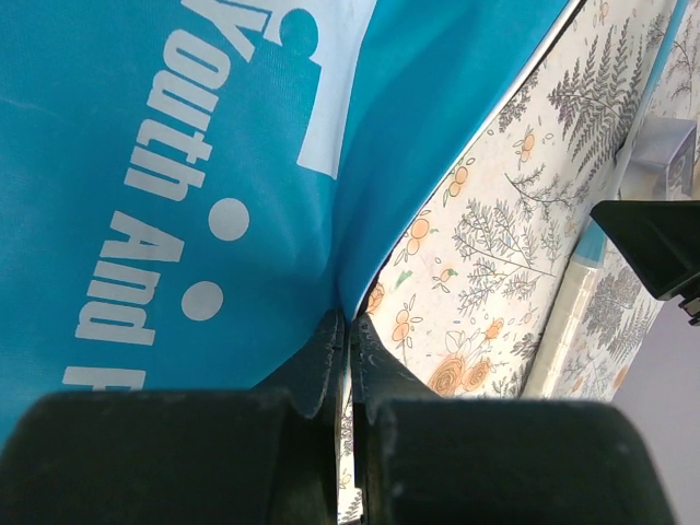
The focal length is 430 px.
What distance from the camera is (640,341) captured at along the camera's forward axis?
615 millimetres

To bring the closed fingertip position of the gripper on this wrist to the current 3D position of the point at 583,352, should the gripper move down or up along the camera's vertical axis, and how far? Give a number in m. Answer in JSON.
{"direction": "down", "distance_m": 0.075}

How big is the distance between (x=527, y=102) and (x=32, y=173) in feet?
0.758

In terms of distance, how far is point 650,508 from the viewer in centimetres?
2.9

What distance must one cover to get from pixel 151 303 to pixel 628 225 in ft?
0.924

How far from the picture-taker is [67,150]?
0.330 ft

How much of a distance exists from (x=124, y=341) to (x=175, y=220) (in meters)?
0.040

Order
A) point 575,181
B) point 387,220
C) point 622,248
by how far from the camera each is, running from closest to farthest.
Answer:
1. point 387,220
2. point 622,248
3. point 575,181

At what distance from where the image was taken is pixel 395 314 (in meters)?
0.231

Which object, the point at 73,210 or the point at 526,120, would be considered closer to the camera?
the point at 73,210

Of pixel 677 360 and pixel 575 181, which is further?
pixel 677 360

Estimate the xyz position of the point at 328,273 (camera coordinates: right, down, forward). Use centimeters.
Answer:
(-0.8, 0.3, 15.0)

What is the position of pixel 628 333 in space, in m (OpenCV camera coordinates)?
(0.363, 0.087, 0.554)

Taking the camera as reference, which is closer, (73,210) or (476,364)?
(73,210)

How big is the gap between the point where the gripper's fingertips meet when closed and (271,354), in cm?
3.0

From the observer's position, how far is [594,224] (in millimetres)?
338

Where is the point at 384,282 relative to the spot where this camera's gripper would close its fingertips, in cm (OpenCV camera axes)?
(1.8, -1.1, 6.7)

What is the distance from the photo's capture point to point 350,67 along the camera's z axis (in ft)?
0.439

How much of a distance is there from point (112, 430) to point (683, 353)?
796 millimetres

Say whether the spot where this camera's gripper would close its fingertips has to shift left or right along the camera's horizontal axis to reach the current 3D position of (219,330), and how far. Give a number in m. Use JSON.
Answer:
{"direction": "left", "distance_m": 0.042}

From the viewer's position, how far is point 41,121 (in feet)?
0.311

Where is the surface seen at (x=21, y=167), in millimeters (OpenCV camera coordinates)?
(-75, -22, 96)

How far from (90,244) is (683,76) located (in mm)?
454

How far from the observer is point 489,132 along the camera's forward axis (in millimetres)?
225

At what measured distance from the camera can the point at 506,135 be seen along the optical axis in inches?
9.24

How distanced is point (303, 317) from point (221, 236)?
42mm

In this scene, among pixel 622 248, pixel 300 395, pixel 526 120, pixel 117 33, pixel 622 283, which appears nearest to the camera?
pixel 300 395
